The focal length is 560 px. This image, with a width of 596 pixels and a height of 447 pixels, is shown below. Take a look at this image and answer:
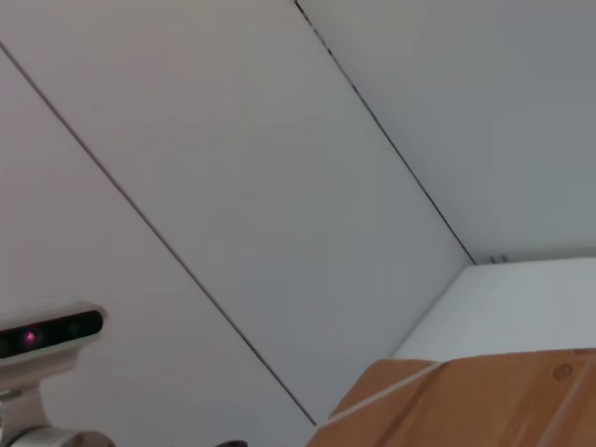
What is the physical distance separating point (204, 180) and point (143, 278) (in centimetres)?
17.9

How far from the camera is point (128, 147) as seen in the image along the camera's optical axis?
842 millimetres

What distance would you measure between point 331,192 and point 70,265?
1.436 ft

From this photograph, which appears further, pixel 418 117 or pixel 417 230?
pixel 417 230

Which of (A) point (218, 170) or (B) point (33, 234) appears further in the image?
(A) point (218, 170)

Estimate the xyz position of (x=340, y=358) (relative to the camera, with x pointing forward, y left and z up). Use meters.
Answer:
(0.966, -0.062, -0.230)

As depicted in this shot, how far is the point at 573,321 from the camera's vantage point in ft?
2.442

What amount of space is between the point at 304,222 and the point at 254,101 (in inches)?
8.60

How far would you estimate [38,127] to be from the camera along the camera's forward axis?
78.5 centimetres

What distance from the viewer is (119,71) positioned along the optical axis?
84.9cm

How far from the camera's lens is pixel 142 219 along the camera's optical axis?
0.840 meters

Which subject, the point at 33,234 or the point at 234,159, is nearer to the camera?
the point at 33,234

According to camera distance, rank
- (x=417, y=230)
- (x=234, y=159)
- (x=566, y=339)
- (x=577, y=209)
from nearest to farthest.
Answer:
(x=566, y=339), (x=577, y=209), (x=234, y=159), (x=417, y=230)

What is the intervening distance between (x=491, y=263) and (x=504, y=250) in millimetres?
60

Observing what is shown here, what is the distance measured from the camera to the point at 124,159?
838mm

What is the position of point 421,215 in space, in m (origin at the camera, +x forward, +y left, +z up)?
(1.064, -0.221, 0.018)

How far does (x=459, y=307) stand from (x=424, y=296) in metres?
0.086

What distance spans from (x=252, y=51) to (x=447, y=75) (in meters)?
0.326

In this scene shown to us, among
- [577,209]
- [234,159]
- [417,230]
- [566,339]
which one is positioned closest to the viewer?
[566,339]

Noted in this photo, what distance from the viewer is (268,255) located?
0.925 m

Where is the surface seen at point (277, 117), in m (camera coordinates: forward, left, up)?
(0.960, 0.045, 0.182)

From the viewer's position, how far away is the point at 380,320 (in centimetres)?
100.8

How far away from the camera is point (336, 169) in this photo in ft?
3.276
